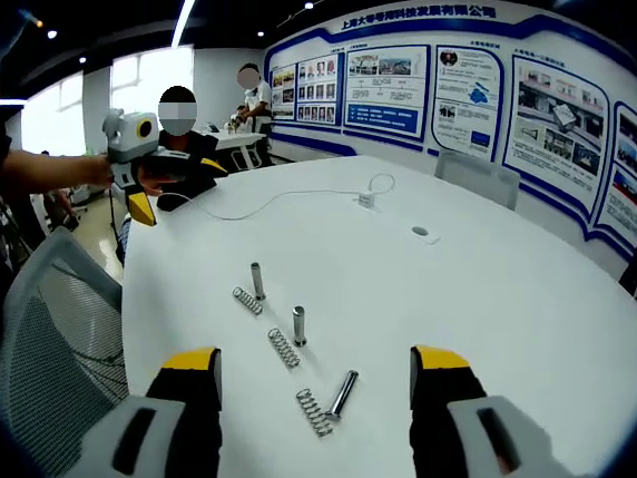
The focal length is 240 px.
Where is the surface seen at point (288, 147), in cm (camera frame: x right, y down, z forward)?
(-54.8, -170.3, 412.1)

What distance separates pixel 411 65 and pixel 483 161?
169.4cm

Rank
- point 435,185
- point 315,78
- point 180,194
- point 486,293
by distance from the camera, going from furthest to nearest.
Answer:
point 315,78, point 435,185, point 180,194, point 486,293

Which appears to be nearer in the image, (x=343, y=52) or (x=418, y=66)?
(x=418, y=66)

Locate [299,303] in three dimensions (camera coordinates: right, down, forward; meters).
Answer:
(-0.027, 0.089, 0.313)

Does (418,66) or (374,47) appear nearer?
(418,66)

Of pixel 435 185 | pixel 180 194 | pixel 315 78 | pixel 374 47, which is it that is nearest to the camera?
pixel 180 194

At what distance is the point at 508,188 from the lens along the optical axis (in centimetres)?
79.6

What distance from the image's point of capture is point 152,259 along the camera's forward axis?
1.235ft

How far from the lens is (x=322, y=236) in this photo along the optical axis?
46.9cm

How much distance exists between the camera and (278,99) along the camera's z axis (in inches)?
152.70

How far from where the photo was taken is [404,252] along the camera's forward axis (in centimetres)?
43.1

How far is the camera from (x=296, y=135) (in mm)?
3790

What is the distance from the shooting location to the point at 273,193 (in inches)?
26.65

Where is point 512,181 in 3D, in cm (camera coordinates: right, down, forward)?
(89.2, -26.6, 77.8)

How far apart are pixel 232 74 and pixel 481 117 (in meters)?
4.410

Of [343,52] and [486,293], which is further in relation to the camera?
[343,52]

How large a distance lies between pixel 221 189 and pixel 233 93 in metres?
4.382

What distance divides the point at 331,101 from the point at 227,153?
5.311ft

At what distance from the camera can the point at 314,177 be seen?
82.8 centimetres

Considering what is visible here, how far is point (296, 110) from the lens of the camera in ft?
11.668

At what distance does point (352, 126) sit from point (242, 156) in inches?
56.80

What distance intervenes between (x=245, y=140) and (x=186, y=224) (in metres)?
1.904
